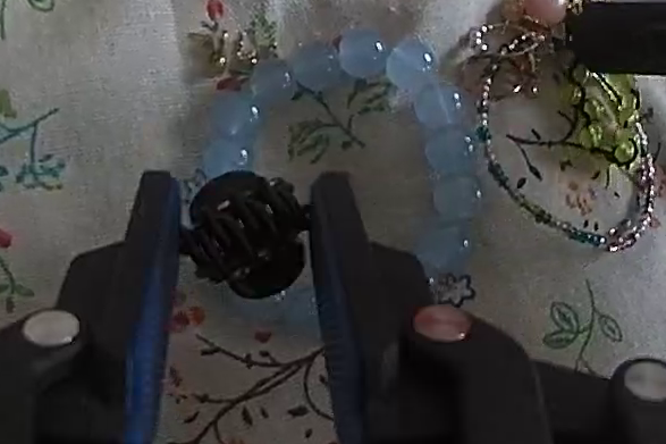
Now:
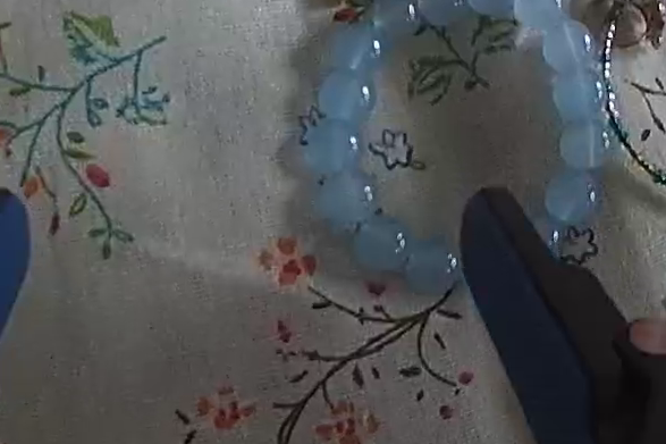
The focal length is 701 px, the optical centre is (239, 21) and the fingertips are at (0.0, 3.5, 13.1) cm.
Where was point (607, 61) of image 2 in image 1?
[485, 113]
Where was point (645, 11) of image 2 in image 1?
[519, 66]
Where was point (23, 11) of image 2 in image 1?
out of view
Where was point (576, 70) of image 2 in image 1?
[448, 127]
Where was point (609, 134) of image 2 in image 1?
[484, 183]
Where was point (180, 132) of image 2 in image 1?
[74, 195]
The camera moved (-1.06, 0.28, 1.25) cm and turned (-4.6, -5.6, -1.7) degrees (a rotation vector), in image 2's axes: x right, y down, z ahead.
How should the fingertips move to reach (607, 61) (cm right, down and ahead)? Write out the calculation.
Match in image 1: (485, 113)
Lens distortion: too large to triangulate
Depth by eye ~ 14.4 cm
Right of the camera ~ 8.4 cm
Down from the camera ~ 0.9 cm
Offset = (right, down, depth) - fingertips = (8.4, 0.9, 14.4) - (0.0, 3.5, 13.1) = (8.4, -2.6, 1.3) cm
Between the fingers? no
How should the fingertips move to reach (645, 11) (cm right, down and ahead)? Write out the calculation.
Match in image 1: (519, 66)
Lens distortion: too large to triangulate
Depth by eye ~ 15.0 cm
Right of the camera ~ 9.9 cm
Down from the camera ~ -0.2 cm
Offset = (right, down, depth) - fingertips = (9.9, -0.2, 15.0) - (0.0, 3.5, 13.1) = (9.9, -3.7, 1.9) cm
Between the fingers? no
